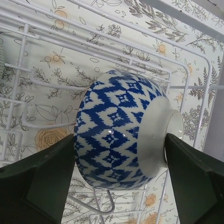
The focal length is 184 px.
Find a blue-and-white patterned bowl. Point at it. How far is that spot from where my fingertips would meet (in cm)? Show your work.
Where the fingertips would meet: pixel (121, 137), depth ≈ 14.9 cm
Blue-and-white patterned bowl: pixel (118, 116), depth ≈ 12.7 cm
Forward = object depth - fingertip depth = 12.7 - 14.9 = -2.2 cm
Right of the fingertips ≈ -0.1 cm
Down from the fingertips ≈ -1.7 cm
Total distance = sqrt(forward^2 + right^2 + down^2) = sqrt((-2.2)^2 + (-0.1)^2 + (-1.7)^2) = 2.8 cm
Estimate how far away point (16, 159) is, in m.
0.195
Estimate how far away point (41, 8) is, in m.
0.189
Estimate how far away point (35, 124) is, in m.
0.200
